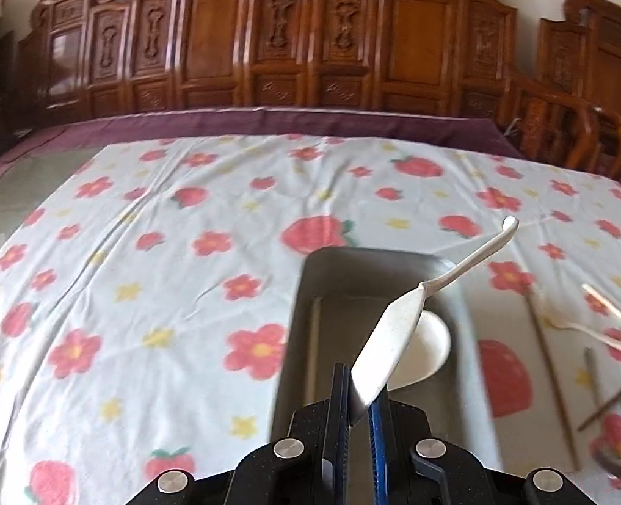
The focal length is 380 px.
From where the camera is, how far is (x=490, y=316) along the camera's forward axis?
1.014 feet

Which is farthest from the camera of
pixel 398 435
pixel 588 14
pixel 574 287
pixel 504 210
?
pixel 588 14

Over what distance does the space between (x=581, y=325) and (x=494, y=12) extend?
1203mm

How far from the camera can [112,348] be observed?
282 millimetres

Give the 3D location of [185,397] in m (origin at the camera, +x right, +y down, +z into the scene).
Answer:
(-0.093, 0.102, 0.249)

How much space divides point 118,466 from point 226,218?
0.974 feet

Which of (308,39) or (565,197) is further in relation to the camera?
(308,39)

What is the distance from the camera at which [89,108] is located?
127.0 centimetres

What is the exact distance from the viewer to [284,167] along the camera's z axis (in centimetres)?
54.7

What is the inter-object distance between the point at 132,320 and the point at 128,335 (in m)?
0.017

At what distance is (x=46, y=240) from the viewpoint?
0.412 meters

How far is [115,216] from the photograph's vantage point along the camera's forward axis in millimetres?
448

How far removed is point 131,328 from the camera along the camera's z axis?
300 mm

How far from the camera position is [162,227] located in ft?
1.395

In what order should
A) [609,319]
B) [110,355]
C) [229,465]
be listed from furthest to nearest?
1. [609,319]
2. [110,355]
3. [229,465]

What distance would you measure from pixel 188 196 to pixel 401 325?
0.431 meters

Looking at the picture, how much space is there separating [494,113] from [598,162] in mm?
477

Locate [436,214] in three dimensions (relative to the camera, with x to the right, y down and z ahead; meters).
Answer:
(0.155, -0.049, 0.447)

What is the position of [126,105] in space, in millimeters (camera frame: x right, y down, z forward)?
(-728, -575, 1258)

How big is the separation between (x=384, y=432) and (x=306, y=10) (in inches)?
52.13

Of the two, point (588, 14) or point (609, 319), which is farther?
point (588, 14)

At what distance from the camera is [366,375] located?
3.98 inches

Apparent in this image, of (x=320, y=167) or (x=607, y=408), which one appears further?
(x=320, y=167)
